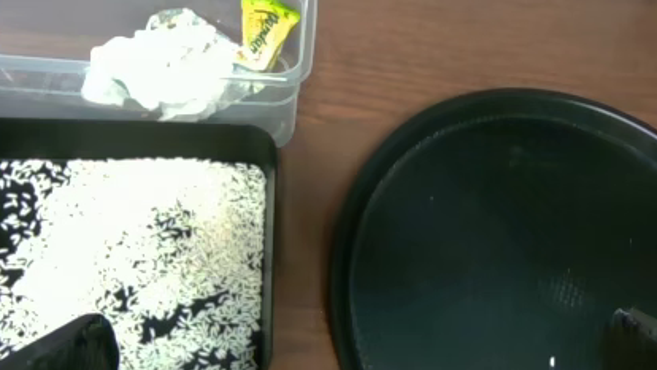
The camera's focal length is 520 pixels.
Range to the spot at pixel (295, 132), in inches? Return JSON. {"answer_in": 17.1}
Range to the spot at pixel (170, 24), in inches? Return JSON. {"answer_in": 16.8}
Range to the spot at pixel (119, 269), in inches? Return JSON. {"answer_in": 14.3}
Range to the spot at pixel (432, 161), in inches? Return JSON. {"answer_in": 16.7}
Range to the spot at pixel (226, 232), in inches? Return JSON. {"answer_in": 15.0}
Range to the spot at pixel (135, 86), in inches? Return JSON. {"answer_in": 13.7}
